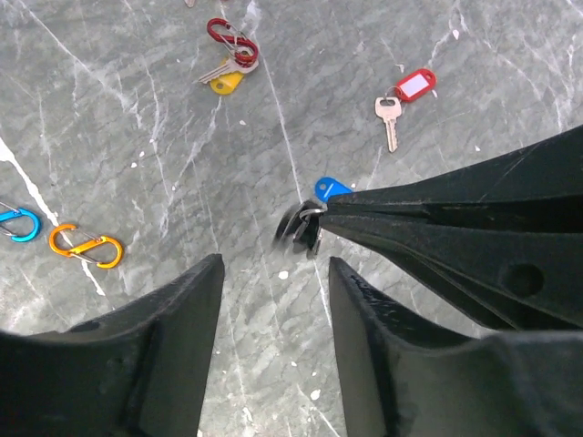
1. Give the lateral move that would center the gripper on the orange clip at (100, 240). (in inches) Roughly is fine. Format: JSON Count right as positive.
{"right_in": -6}
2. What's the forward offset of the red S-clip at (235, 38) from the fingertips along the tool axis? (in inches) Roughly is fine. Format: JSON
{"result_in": 9}
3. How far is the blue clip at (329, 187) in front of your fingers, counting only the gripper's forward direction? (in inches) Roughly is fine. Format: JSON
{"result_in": 5}
